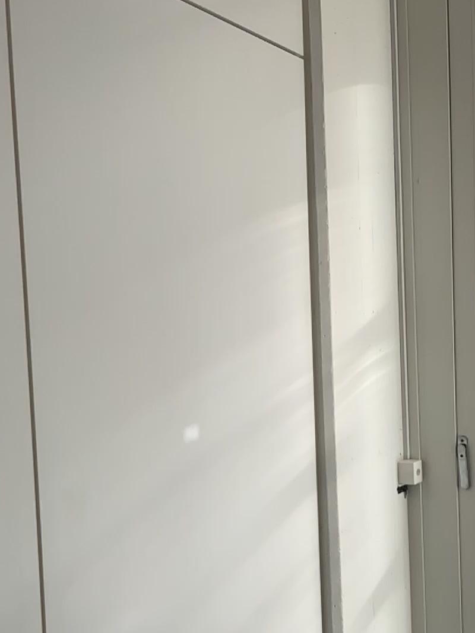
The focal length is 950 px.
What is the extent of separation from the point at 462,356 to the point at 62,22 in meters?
1.70

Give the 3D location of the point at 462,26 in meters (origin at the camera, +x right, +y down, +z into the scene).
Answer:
(0.68, -0.87, 2.98)

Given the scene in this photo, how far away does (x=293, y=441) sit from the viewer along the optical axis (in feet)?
8.22

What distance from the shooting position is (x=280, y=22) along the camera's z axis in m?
2.51

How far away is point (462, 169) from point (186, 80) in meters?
1.17

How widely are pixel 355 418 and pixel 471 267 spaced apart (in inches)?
23.7

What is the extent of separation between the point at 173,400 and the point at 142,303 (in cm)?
23

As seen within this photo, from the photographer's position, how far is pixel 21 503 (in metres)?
1.59

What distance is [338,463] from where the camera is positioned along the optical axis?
8.68 feet

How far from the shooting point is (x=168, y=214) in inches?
79.7

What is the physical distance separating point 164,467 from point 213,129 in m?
0.78

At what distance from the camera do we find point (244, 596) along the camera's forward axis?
2243mm

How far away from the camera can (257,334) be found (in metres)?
2.35

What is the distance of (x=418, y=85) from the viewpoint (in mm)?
2999

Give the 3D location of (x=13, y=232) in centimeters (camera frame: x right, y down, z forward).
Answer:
(-38, -14, 161)

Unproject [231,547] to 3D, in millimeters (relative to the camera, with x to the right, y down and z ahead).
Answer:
(-14, 544, 2199)

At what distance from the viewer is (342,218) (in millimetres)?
2725
